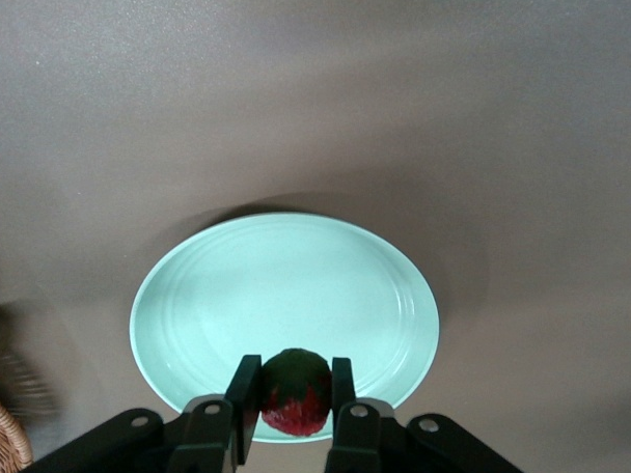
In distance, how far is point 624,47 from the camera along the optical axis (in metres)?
0.203

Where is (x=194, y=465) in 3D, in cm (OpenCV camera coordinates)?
(-2.6, 5.0, 8.6)

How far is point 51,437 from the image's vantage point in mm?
333

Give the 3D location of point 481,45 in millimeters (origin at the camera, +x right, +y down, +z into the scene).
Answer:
(83, -96, 200)

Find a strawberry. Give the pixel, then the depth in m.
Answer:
(294, 398), 0.148 m

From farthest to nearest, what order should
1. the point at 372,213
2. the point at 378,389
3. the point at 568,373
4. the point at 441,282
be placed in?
the point at 568,373 → the point at 378,389 → the point at 441,282 → the point at 372,213

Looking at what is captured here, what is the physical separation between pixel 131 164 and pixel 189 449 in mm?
174

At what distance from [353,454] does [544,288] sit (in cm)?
24.1

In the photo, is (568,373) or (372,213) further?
(568,373)

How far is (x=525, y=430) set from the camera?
35.6cm

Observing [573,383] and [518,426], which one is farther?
[518,426]

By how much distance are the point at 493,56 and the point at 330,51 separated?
83mm

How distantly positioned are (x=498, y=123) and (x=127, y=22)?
0.640 ft

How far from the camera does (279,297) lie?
26.5cm

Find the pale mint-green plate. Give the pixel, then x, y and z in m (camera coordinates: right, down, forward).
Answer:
(157, 301), at (-0.099, 0.041, 0.252)

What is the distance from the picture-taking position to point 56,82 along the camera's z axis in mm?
201

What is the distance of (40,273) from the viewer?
0.836 feet

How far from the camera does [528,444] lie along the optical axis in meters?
0.366

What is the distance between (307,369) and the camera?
0.507 ft
